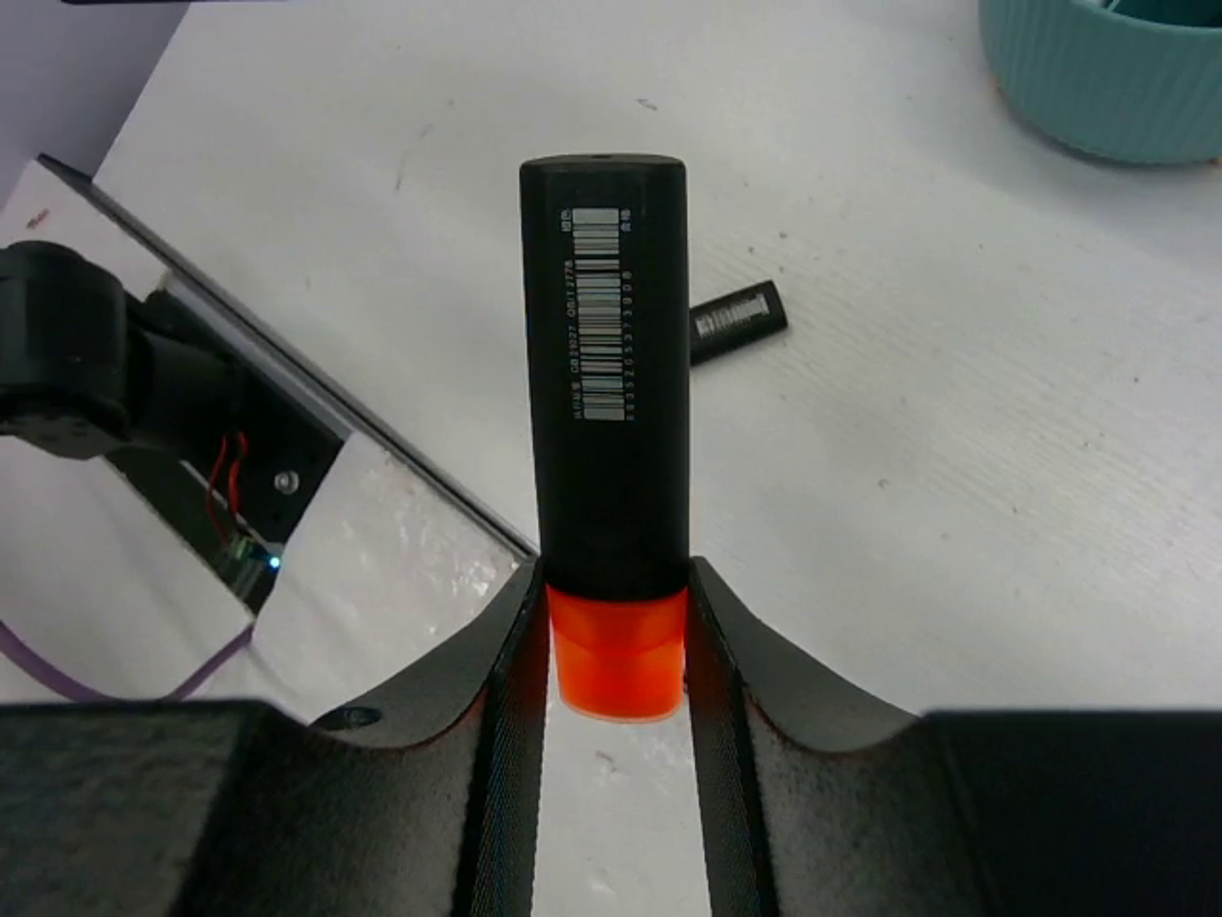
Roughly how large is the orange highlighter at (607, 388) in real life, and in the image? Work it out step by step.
Real span ≈ 9.1 cm
Opposite edges: (602, 155), (615, 718)
Span in the image = √((615 − 602)² + (718 − 155)²) = 563 px
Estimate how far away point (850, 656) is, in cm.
30.7
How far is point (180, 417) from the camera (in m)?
0.406
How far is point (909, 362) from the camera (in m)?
0.316
